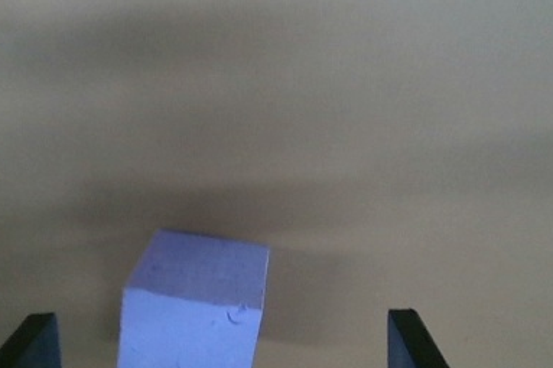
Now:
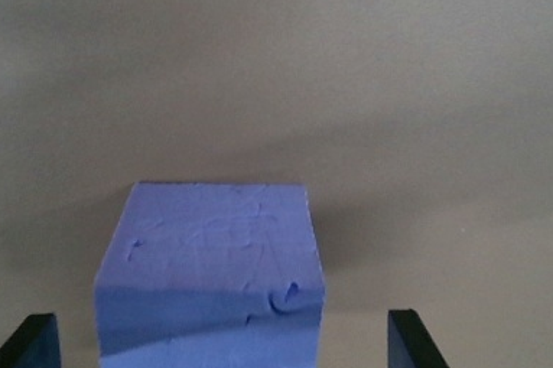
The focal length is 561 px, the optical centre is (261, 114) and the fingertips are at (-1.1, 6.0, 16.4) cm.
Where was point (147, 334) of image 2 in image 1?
[152, 324]
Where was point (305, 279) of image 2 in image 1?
[250, 303]
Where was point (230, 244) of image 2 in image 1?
[211, 277]
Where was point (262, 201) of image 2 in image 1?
[238, 253]
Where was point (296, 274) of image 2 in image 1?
[246, 300]
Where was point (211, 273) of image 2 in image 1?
[195, 293]
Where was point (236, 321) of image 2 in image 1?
[205, 324]
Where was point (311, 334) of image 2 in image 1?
[249, 339]
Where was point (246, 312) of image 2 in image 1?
[212, 319]
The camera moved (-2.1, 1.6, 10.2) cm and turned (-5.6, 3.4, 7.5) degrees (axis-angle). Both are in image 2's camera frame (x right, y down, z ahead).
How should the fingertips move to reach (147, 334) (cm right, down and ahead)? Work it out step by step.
In image 1: (152, 324)
Lens distortion: small
Corrected for the turn = (152, 324) rotated by (5.6, -3.4, -7.5) degrees = (146, 280)
Shift in y = 280 - 334 = -54 px
Pixels from centre = 280 - 114 = 166 px
Depth = (focal length * move down - pixels from centre * move ahead) / shift = (561 * 1.6 - 166 * 10.2) / (-54) = (897.6 - 1693.2) / (-54) = -795.6 / (-54) = 14.7 cm
Right of the camera = (x - centre x) * depth / focal length = (147 - 261) * 14.7 / 561 = -3.0 cm
Down from the camera = (y - centre y) * depth / focal length = (334 - 114) * 14.7 / 561 = 5.8 cm
Offset = (right, down, depth) - fingertips = (-3.0, 5.8, 14.7) - (-1.1, 6.0, 16.4) = (-1.9, -0.2, -1.7) cm
Between the fingers? yes
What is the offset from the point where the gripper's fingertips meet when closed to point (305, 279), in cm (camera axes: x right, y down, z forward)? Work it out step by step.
In image 1: (250, 303)
Lens distortion: small
Corrected for the turn = (250, 303) rotated by (5.6, -3.4, -7.5) degrees = (238, 246)
Shift in x = 238 - 305 = -67 px
Pixels from centre = 238 - 261 = -23 px
Depth = (focal length * move right - pixels from centre * move ahead) / shift = (561 * (-2.1) - (-23) * 10.2) / (-67) = (-1178.1 - (-234.6)) / (-67) = -943.5 / (-67) = 14.1 cm
Right of the camera = (x - centre x) * depth / focal length = (305 - 261) * 14.1 / 561 = 1.1 cm
Down from the camera = (y - centre y) * depth / focal length = (279 - 114) * 14.1 / 561 = 4.1 cm
Offset = (right, down, depth) - fingertips = (1.1, 4.1, 14.1) - (-1.1, 6.0, 16.4) = (2.2, -1.9, -2.3) cm
Between the fingers? no
